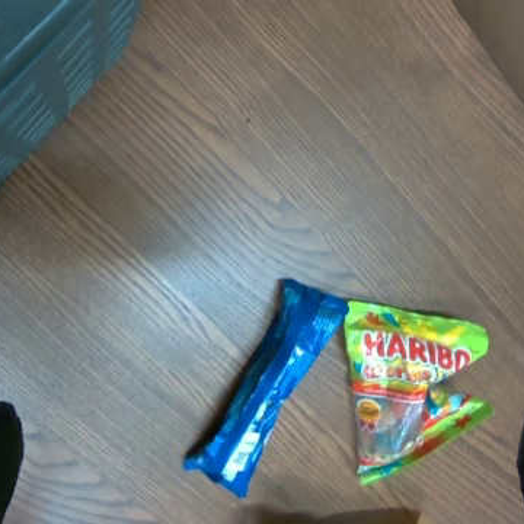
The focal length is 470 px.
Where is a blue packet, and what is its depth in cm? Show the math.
Pixel: (312, 313)
Edges: (213, 481), (318, 291)
Size in the image = √((318 - 213)² + (481 - 291)²) = 217 px
True size ≈ 18.3 cm
Depth = focal length · true size / size in the image = 470 · 18.3 / 217 = 39.6 cm
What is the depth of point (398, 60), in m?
0.442
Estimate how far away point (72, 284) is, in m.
0.383
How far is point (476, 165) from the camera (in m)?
0.475
